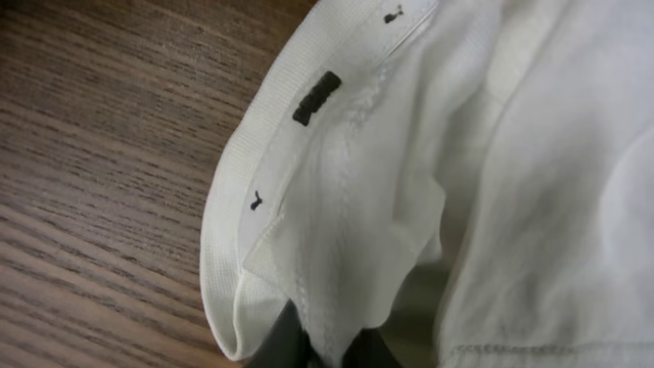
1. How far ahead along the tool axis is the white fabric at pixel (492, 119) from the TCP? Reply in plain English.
The approach-axis offset between the TCP and the white fabric at pixel (492, 119) is 0.6 in.
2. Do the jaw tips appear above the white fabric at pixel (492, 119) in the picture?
No.
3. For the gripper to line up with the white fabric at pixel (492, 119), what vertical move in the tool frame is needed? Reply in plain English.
The gripper-frame vertical offset from the gripper line to the white fabric at pixel (492, 119) comes out to 2.0 in up.
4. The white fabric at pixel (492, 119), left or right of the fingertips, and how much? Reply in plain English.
Compared with the fingertips, the white fabric at pixel (492, 119) sits off to the side by 1.7 in to the right.
